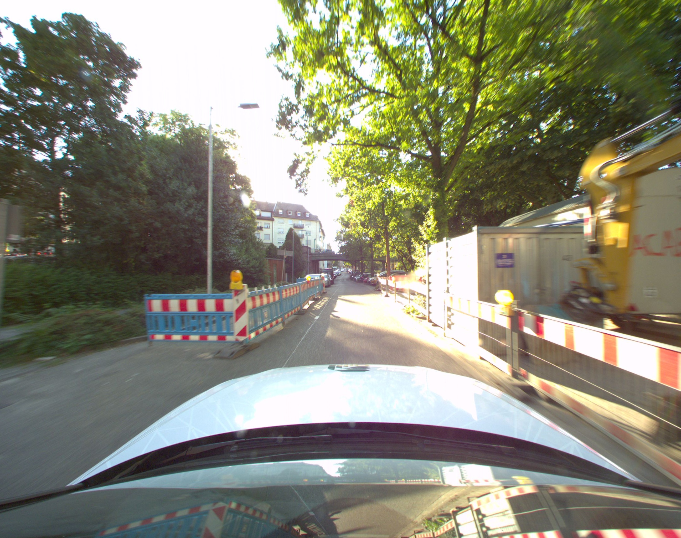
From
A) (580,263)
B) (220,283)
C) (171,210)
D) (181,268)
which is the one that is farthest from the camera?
(220,283)

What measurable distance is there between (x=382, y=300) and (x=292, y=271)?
22567 mm

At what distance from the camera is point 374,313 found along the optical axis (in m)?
8.97

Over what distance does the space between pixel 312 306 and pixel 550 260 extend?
8195mm

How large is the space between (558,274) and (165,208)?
45.0 ft

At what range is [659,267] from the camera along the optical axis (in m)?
4.30

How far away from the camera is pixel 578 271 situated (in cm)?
367

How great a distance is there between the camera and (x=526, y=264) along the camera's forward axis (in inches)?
177

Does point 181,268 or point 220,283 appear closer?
point 181,268

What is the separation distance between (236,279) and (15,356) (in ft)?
46.7

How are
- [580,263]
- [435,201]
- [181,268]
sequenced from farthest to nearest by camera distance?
1. [181,268]
2. [435,201]
3. [580,263]

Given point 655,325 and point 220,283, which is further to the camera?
point 220,283

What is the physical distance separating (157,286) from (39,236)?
13.0 feet

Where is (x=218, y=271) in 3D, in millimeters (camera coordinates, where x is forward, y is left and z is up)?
(17168, 8511, -286)

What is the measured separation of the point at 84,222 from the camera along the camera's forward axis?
970 cm

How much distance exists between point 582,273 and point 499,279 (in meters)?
1.10

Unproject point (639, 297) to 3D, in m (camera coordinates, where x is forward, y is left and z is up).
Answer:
(4.29, -4.96, -0.50)

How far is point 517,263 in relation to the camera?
4.43m

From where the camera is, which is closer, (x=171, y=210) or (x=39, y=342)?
(x=39, y=342)

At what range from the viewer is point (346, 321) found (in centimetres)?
756

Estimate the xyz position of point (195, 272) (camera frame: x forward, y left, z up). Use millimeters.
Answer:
(14957, 8808, -296)

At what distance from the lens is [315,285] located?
45.8 feet

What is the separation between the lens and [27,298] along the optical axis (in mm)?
6880
